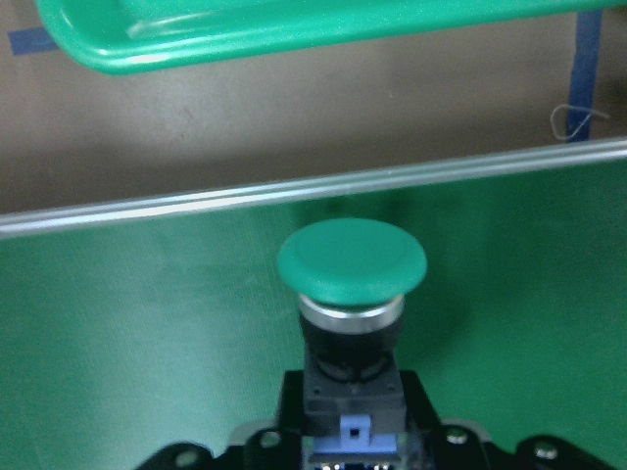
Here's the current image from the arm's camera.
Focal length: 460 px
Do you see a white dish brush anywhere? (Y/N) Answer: N
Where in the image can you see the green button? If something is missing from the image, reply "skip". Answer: (352, 258)
